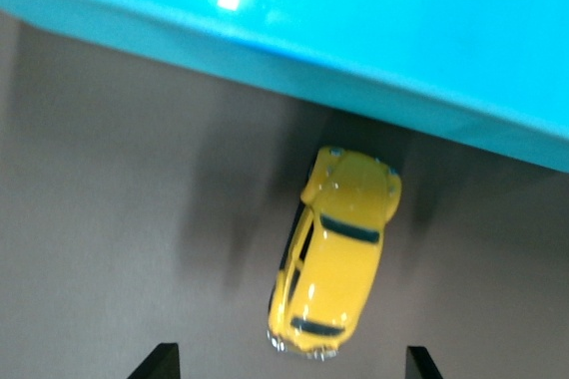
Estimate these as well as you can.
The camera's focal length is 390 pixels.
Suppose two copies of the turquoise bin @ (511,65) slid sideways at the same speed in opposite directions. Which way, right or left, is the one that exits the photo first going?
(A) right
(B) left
A
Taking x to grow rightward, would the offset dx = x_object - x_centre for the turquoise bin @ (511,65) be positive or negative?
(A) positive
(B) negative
A
